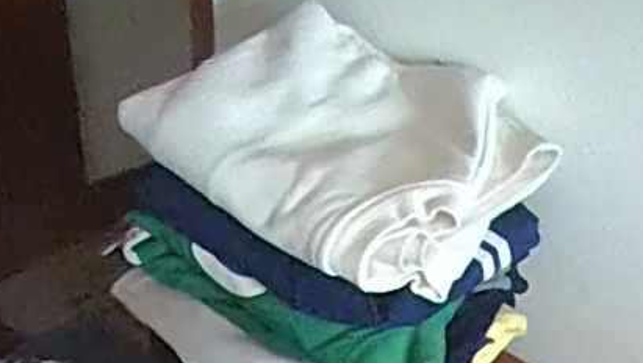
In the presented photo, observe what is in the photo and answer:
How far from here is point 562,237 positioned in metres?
0.72

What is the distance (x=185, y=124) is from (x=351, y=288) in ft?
0.54

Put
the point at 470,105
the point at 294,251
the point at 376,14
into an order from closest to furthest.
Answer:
the point at 294,251 < the point at 470,105 < the point at 376,14

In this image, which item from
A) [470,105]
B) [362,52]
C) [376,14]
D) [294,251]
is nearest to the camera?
[294,251]

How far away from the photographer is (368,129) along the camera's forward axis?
647 mm

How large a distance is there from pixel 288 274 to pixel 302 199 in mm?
51

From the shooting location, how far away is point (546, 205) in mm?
707

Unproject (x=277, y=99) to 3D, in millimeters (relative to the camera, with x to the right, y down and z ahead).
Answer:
(-32, -60, 651)

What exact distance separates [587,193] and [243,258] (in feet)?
0.94

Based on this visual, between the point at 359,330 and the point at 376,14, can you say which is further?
the point at 376,14

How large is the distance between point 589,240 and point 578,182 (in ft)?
0.18

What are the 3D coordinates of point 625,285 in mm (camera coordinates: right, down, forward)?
(252, 86, 729)

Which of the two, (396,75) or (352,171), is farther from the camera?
(396,75)

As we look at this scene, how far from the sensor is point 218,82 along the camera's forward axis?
2.106 feet

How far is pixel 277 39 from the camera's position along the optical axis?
0.69m

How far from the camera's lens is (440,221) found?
21.20 inches

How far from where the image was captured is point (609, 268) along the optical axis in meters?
0.73

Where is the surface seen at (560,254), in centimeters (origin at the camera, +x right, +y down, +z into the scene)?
(19.7, 6.0, 72.6)

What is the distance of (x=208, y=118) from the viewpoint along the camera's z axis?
61.6 centimetres

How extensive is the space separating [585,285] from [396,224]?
27.4 cm

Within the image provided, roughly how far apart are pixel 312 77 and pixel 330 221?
158 millimetres

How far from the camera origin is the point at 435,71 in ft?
2.23
